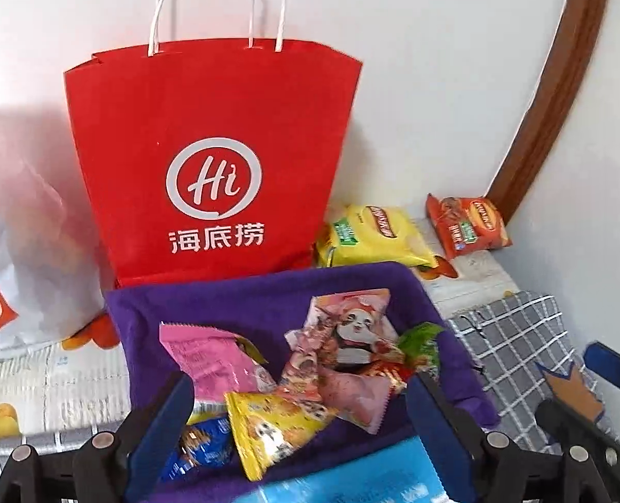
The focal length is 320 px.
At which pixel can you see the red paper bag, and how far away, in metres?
(213, 164), 0.253 metres

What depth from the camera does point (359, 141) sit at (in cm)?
41.8

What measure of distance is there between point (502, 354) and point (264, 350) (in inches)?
12.51

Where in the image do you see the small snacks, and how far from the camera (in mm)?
[305, 376], 249 mm

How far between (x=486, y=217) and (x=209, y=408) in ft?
1.854

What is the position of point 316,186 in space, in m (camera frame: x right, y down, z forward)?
(0.006, -0.063, 0.304)

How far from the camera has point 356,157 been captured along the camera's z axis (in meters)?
0.437

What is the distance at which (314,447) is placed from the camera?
9.06 inches

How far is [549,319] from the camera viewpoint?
0.436 metres

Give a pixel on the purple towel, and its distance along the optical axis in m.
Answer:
[223, 309], 0.327 m

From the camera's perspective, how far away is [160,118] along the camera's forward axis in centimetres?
20.6

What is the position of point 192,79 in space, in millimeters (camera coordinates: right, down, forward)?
(-83, -128, 195)

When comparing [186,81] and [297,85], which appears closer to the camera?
[186,81]

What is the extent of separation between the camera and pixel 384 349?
27.0 centimetres

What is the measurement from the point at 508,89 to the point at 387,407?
0.542 meters

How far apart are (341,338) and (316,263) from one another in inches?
5.76

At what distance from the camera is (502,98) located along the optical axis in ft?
1.427

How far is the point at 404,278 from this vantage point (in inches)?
15.57

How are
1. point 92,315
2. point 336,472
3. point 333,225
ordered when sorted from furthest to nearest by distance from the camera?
1. point 333,225
2. point 92,315
3. point 336,472

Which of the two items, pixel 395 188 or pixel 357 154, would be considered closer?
pixel 357 154
